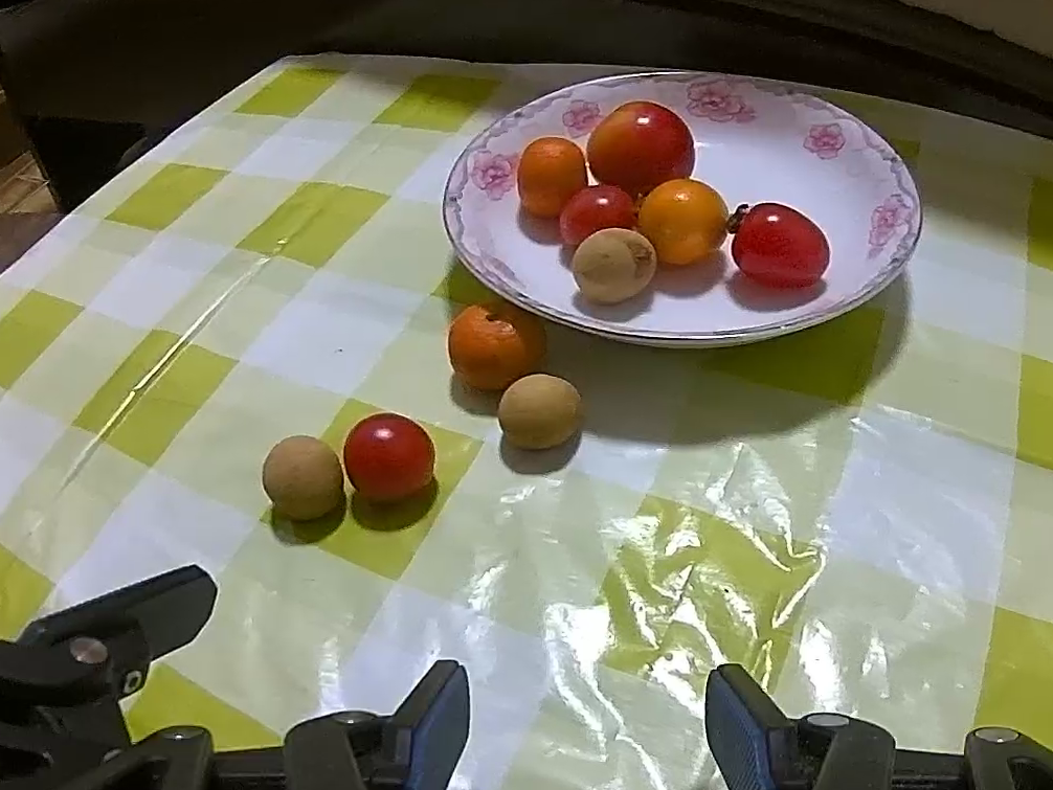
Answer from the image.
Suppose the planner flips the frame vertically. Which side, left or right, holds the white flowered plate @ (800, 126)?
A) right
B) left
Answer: A) right
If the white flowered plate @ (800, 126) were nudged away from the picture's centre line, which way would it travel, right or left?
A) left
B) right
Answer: B) right
